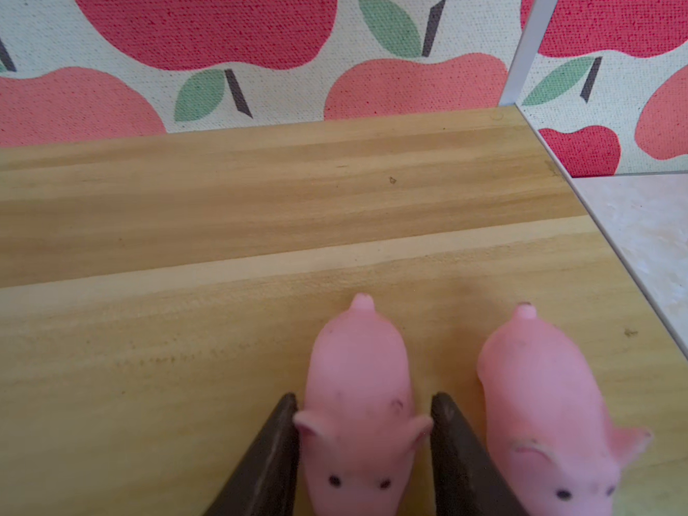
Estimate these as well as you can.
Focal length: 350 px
Is the pink pig at column 558, row 450 on the gripper's right or left side?
A: right B: left
A: right
